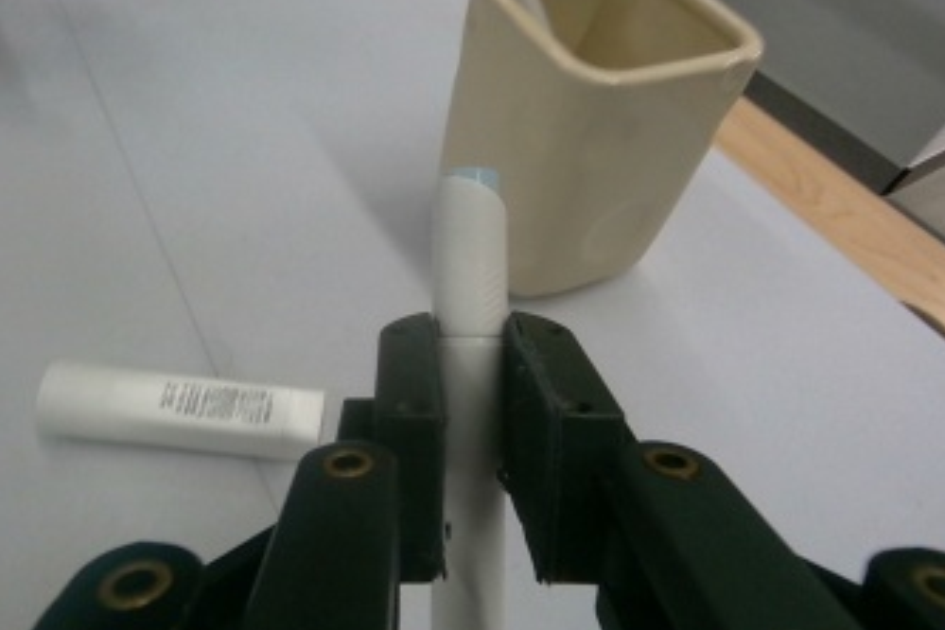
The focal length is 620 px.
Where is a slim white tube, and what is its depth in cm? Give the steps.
Location: (100, 404)
Opposite edges: (38, 396), (320, 426)
Size in pixels = sqrt((320 - 38)**2 + (426 - 396)**2) = 284 px
Physical size ~ 8.8 cm
Depth = focal length * physical size / size in pixels = 620 * 8.8 / 284 = 19.2 cm
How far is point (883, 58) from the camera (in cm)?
133.2
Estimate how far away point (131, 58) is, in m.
0.339
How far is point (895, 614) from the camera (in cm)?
5.3
